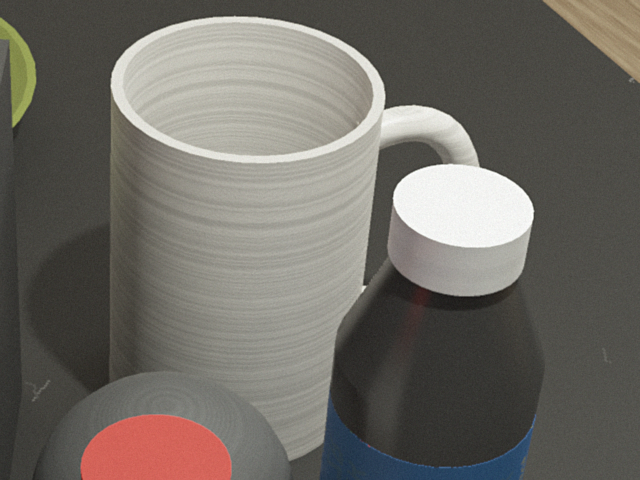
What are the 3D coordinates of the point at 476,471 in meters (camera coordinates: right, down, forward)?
(0.035, 0.052, 0.377)

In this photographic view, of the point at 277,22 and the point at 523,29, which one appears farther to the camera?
the point at 523,29

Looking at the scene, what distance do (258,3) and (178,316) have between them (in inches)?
10.81

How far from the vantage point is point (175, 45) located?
1.537 ft

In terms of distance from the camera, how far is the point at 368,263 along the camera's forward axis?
0.564 m

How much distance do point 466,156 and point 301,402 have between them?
8.4 cm

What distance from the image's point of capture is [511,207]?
36.1 centimetres

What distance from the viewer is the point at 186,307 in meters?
0.448

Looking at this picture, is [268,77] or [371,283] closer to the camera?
[371,283]

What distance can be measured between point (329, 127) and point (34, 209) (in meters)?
0.137

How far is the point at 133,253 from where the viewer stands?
45.1 cm

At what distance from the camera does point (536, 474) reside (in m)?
0.490

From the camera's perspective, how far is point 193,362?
0.459 m

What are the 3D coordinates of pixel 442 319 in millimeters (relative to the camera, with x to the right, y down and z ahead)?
(26, 17, 360)

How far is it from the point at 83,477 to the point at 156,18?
1.228 ft

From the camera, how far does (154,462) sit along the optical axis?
33.9cm

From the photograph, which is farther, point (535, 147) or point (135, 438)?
point (535, 147)
